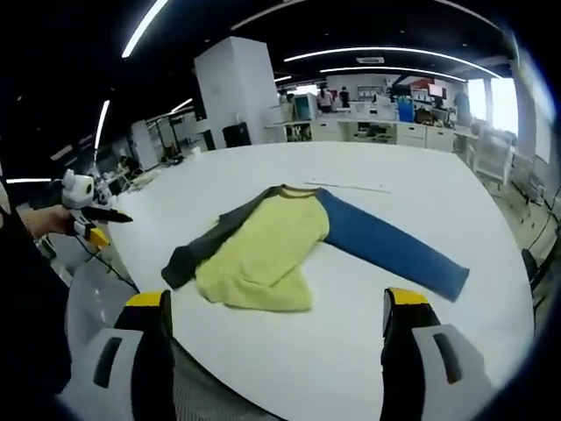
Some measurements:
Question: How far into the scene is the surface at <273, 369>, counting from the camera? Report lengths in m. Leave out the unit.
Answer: 0.176

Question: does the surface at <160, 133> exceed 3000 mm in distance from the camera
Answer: yes

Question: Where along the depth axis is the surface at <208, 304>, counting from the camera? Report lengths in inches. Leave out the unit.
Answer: 11.2

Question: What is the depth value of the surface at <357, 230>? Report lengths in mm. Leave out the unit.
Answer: 367

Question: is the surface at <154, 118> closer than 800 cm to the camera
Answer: yes

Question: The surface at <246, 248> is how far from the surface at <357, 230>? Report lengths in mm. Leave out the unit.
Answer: 236

